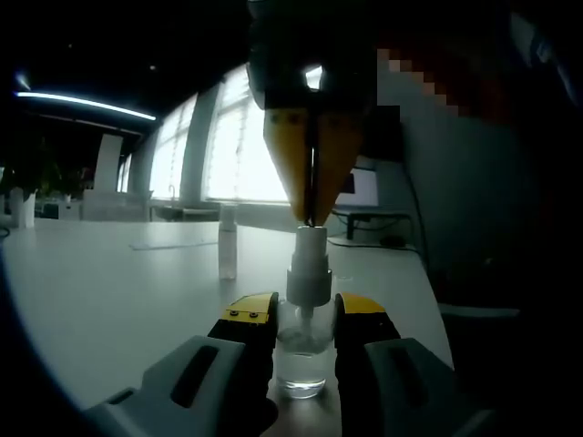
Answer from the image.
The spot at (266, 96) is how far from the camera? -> It's 0.084 m away.
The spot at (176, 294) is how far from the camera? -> It's 0.206 m away.
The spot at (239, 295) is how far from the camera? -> It's 0.238 m away.
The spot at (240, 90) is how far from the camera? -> It's 1.895 m away.
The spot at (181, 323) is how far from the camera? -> It's 0.144 m away.
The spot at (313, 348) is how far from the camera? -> It's 0.077 m away.
